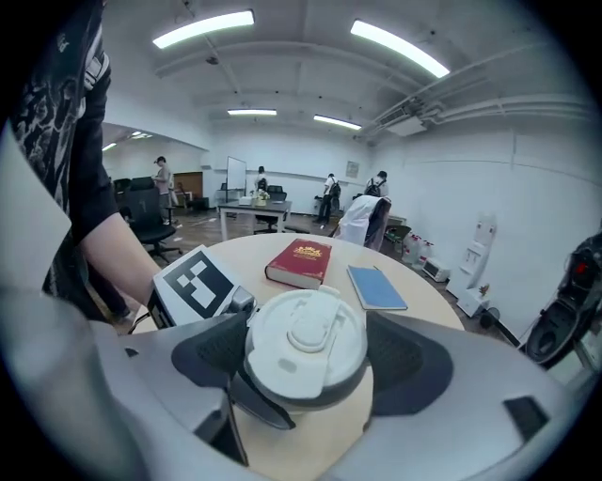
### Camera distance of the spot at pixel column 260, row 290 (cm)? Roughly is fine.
38 centimeters

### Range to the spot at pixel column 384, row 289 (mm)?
426 millimeters

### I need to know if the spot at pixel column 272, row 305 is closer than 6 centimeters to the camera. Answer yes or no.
no

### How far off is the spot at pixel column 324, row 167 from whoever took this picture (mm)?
4573 millimeters

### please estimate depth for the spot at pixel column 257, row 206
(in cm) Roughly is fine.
168 centimeters

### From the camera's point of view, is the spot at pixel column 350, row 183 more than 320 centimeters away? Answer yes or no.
yes

